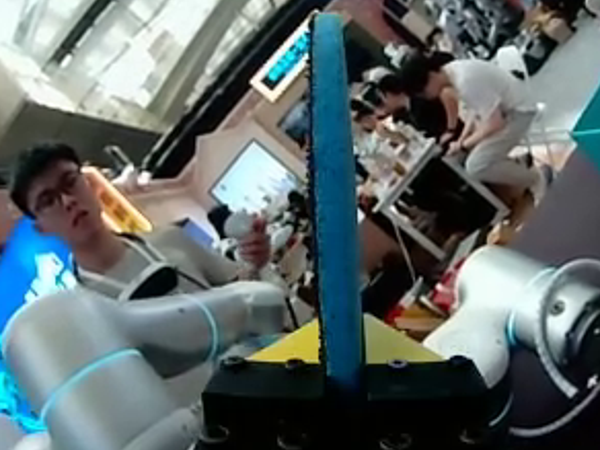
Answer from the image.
- Estimate the camera's range to pixel (469, 370). I need it in feet. Reply in plain English.
- Approximately 0.3ft.
- How far is pixel (91, 151) from where the picture was taken (feet)? Reply in plain English.
- Maybe 20.9ft.
- What depth does the camera see pixel (428, 167) at (feet)? Reply in plain English.
- Roughly 8.7ft.
- what is distance of pixel (411, 75) to the camera
I need it in feet. Reply in plain English.
- 7.4ft, roughly.
- How far from the camera would you say pixel (93, 72) is (feet)? Reply in plain English.
- Maybe 19.8ft.
